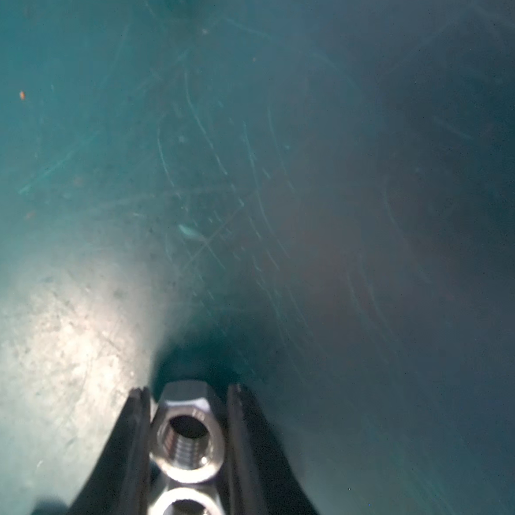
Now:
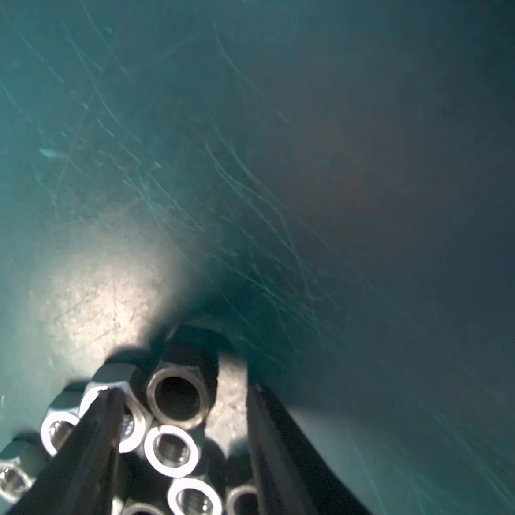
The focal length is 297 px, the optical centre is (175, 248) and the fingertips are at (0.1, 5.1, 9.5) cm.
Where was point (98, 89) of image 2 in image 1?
[260, 193]
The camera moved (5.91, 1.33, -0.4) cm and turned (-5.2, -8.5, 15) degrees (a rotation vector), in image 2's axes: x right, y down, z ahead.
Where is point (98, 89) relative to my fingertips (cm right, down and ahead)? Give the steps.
In image 1: (260, 193)
Lens distortion: small
Corrected for the turn = (260, 193) rotated by (5.2, 8.5, -15) degrees = (290, 133)
Shift in x = 290 - 98 = 192 px
Pixels from centre = 290 - 175 = 115 px
Depth = (focal length × move right - pixels from centre × move ahead) / shift = (297 × 5.91 - 115 × (-0.4)) / 192 = (1755.27 - (-46)) / 192 = 1801.27 / 192 = 9.4 cm
Right of the camera ≈ -2.4 cm
Down from the camera ≈ -4.7 cm
Offset = (right, down, depth) - fingertips = (-2.4, -4.7, 9.4) - (0.1, 5.1, 9.5) = (-2.5, -9.8, -0.1) cm
Between the fingers? no
